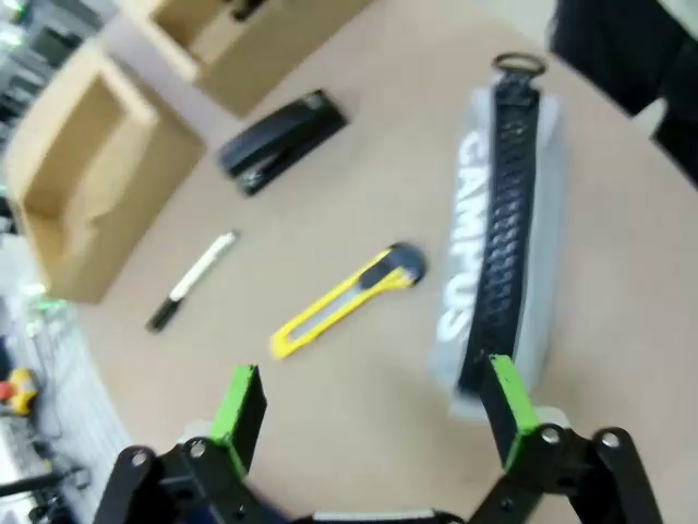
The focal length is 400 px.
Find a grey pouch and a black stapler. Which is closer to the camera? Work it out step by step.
Grey pouch: at (509, 180), depth ≈ 20.5 cm
Black stapler: at (260, 153), depth ≈ 32.5 cm
Comparison: 20.5 < 32.5
Answer: grey pouch
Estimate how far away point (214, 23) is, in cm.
44.3
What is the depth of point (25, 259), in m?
0.569
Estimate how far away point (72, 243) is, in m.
0.465
